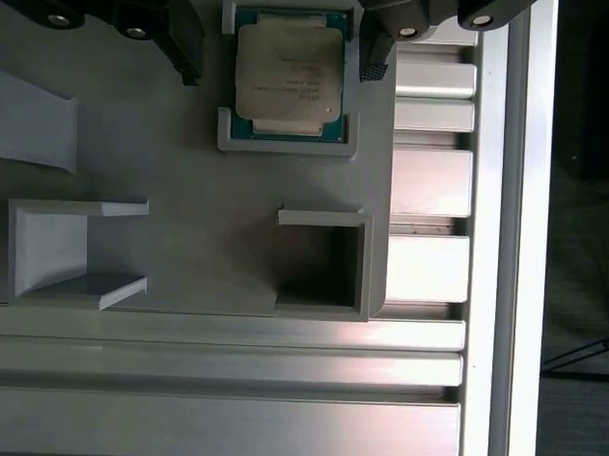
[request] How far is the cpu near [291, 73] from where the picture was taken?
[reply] Roughly 15.2 cm
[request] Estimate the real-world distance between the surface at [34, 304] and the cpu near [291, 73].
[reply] Roughly 12.8 cm
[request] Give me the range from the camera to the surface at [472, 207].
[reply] Roughly 17.8 cm
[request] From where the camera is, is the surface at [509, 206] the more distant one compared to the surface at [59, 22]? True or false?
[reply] True
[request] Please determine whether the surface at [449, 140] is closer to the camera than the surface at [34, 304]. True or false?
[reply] False
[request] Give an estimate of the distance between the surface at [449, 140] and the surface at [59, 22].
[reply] Roughly 15.5 cm
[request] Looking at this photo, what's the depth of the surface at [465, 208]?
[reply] Roughly 17.7 cm
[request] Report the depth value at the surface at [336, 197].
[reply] Roughly 16.9 cm
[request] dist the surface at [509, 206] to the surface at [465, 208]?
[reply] Roughly 2.2 cm
